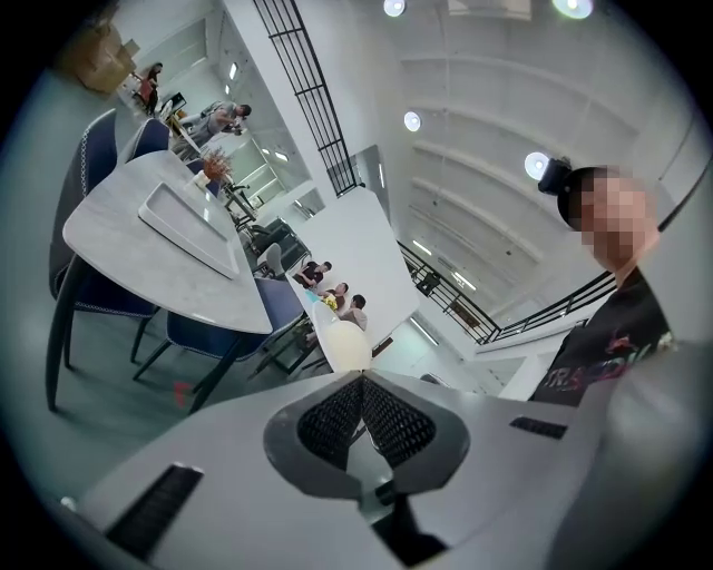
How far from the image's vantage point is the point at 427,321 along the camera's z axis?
4.348m

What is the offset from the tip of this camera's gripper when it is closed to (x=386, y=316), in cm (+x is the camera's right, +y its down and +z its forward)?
(47.2, 47.4, 282.5)

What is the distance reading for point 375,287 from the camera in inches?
124.71

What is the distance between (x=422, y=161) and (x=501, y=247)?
393.3 cm

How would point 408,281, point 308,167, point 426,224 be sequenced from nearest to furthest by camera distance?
1. point 408,281
2. point 308,167
3. point 426,224

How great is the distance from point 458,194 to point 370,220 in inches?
136.61

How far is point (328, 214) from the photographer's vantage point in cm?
425.8

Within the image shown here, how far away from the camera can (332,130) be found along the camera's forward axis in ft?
11.031

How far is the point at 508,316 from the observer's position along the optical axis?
178.60 inches

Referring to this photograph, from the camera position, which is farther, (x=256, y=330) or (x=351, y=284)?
(x=351, y=284)

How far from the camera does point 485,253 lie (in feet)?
16.650

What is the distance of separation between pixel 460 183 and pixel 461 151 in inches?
39.06

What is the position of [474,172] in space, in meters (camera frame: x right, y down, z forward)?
(3.364, -3.376, 3.790)

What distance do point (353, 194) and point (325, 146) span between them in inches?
59.33

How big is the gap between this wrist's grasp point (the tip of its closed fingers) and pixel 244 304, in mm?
553

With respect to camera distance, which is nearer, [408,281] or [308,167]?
[408,281]

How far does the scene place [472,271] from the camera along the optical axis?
19.622ft

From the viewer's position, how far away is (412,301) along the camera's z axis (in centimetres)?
299.9

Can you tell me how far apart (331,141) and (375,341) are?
490.2 cm

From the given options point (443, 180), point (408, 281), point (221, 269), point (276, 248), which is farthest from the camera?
point (443, 180)

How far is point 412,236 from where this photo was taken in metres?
7.682

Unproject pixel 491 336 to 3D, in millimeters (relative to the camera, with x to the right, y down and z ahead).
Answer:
(3470, 1301, 3643)

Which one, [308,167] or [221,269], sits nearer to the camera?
[221,269]

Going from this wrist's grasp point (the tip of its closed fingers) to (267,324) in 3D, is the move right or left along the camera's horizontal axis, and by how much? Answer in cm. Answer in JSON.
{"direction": "left", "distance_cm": 33.3}

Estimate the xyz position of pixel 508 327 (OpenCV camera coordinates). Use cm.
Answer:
(360.6, 98.6, 321.9)

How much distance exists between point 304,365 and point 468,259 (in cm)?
663.9

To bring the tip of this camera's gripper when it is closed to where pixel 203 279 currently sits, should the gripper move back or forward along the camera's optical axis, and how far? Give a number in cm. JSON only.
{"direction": "forward", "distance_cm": 25.6}
